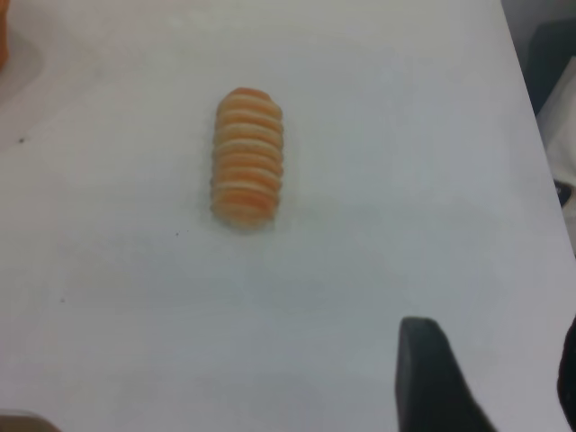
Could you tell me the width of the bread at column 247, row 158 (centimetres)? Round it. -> 6
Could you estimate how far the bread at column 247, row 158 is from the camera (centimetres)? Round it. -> 47
